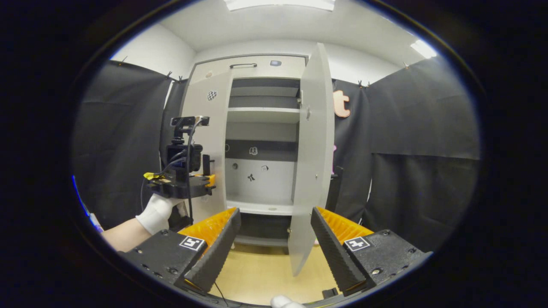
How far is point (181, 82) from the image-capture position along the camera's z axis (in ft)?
2.738

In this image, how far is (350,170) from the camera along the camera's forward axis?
1.006 meters

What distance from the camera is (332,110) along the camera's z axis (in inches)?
8.52

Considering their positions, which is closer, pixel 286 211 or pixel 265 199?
pixel 286 211

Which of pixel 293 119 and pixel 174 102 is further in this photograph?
pixel 174 102

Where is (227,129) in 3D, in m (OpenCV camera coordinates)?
(-0.293, -0.194, 0.807)

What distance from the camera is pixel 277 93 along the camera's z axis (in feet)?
2.150

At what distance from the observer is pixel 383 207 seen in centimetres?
77.6

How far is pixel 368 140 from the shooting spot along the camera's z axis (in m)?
0.980

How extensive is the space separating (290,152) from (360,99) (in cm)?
93.1

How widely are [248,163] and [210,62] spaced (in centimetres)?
67.8

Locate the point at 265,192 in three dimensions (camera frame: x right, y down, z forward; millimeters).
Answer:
(-61, 254, 835)

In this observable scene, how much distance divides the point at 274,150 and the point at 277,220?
49.5 centimetres

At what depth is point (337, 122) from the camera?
991mm

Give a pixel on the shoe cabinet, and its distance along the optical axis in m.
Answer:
(257, 68), 0.441 m

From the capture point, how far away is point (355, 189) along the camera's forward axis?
100.9 cm

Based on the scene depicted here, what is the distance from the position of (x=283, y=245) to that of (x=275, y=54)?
3.361 ft

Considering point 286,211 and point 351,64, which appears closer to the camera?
point 286,211
